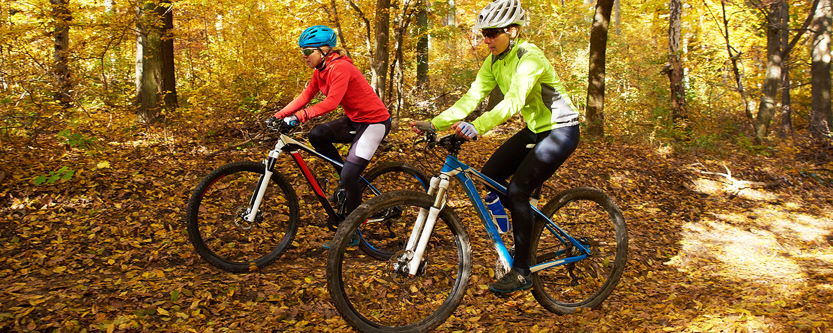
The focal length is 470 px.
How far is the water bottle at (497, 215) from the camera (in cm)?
385.0
